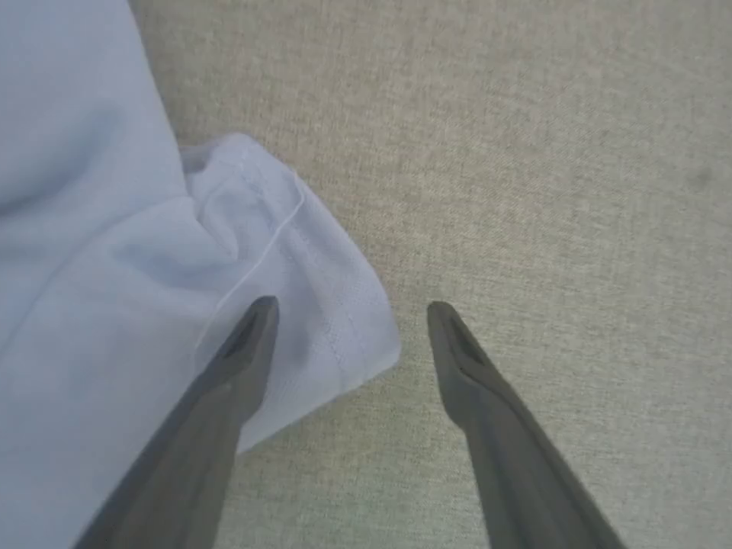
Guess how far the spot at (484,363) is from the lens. That's 8.5 centimeters.
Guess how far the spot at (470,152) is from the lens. That's 12.9 centimeters.
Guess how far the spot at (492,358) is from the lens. That's 13.2 centimeters.
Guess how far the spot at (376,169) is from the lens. That's 12.2 centimeters.
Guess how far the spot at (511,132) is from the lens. That's 13.3 centimeters.
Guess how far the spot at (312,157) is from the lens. That's 11.7 centimeters.
